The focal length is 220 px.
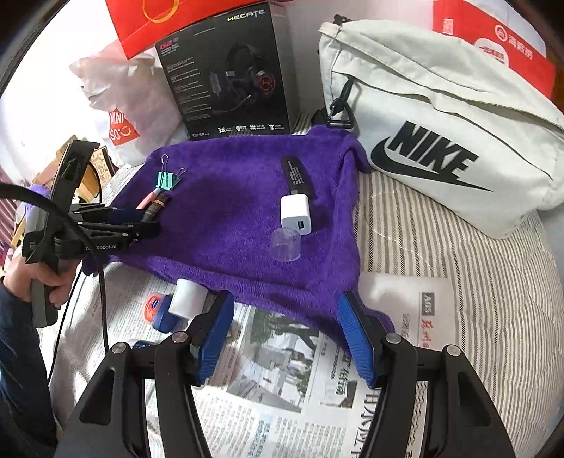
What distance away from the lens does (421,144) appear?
0.168 m

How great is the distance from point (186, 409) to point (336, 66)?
0.290 metres

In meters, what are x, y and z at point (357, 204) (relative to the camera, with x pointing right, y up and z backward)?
(0.078, 0.040, -0.227)

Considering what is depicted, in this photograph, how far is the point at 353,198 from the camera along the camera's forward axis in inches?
7.73

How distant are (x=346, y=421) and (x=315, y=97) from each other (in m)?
0.468

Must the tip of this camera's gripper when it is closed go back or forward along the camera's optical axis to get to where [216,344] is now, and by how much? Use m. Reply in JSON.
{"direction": "back", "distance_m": 0.046}

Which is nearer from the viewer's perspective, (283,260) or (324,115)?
(283,260)

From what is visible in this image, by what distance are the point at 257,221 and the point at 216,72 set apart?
260 millimetres

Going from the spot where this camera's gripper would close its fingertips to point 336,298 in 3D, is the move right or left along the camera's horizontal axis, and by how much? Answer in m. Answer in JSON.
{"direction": "right", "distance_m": 0.030}

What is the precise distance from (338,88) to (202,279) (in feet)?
0.782

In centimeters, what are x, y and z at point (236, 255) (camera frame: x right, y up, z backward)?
(-4.8, -1.5, -20.4)

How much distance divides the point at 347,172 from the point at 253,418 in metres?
0.237

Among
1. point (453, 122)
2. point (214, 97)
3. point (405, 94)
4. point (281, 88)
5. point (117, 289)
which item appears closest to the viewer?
point (453, 122)

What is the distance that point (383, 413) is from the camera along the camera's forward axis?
0.042 metres

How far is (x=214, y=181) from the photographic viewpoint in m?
0.278

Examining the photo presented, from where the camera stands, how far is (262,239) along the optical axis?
0.211 meters

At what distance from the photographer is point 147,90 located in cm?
25.5

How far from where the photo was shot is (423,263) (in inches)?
6.88

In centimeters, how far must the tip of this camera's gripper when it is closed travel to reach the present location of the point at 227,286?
4.9

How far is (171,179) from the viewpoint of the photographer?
0.279 metres

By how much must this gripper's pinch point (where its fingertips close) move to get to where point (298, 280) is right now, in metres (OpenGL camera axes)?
(0.009, 0.003, -0.051)

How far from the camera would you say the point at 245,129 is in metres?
0.343

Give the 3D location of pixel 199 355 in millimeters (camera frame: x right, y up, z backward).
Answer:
(-32, -43, -67)

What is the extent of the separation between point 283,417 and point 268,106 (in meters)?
0.388

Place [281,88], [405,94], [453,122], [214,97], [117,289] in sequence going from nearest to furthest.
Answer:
[453,122] → [405,94] → [117,289] → [281,88] → [214,97]

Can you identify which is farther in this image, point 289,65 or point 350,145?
point 289,65
